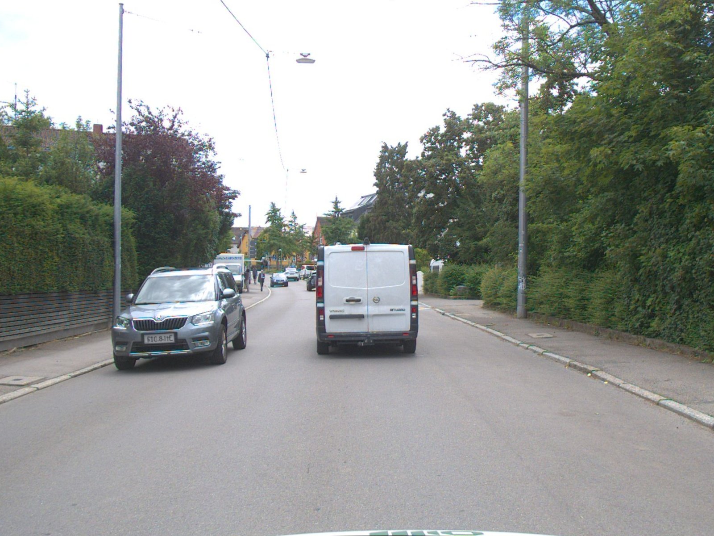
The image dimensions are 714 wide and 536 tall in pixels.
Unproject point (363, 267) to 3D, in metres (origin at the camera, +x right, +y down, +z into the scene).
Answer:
(0.11, 0.00, 12.37)

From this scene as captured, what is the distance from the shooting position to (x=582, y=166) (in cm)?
1672

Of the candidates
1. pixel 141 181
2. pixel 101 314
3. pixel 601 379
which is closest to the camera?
pixel 601 379

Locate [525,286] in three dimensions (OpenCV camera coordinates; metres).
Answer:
(5.39, 0.56, 22.88)

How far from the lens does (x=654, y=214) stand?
44.6 ft

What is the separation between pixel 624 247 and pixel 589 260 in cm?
459

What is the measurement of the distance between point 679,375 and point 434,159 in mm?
33655

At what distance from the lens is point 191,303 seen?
12.7 m

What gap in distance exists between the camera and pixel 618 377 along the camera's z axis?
1002 cm

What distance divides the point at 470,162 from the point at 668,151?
34055 millimetres

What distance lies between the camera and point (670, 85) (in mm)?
12680

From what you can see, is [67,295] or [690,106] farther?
[67,295]

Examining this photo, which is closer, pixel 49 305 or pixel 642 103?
pixel 642 103

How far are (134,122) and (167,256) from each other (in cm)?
443

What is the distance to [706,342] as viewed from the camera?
11.7 metres

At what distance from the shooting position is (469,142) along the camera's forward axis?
42.6m

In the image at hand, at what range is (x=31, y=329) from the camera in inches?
569

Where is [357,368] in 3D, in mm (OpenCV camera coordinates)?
(4, 1498, 11343)

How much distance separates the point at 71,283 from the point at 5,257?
10.1 feet

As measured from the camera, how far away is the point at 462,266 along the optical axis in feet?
129

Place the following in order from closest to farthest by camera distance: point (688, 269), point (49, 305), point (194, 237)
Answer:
point (688, 269) < point (49, 305) < point (194, 237)

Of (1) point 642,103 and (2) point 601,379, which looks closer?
(2) point 601,379

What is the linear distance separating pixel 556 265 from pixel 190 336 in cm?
1291
